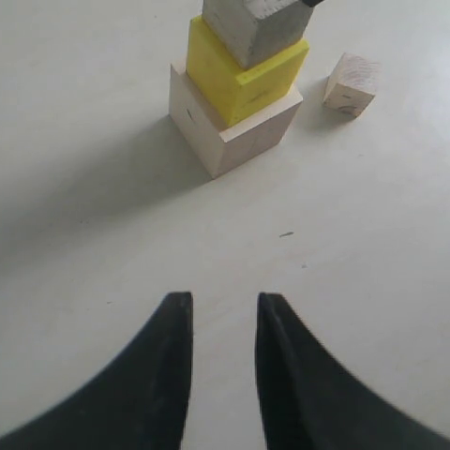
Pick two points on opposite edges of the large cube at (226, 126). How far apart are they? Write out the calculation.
Real size ≈ 10.5 cm
Opposite edges: (171, 115), (281, 137)
Size in the image = √((281 − 171)² + (137 − 115)²) = 112 px
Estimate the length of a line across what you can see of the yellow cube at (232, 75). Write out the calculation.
Real size ≈ 8.0 cm
Opposite edges: (187, 65), (289, 88)
Size in the image = √((289 − 187)² + (88 − 65)²) = 105 px
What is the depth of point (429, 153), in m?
0.469
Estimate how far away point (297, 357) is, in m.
0.085
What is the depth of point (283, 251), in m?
0.414
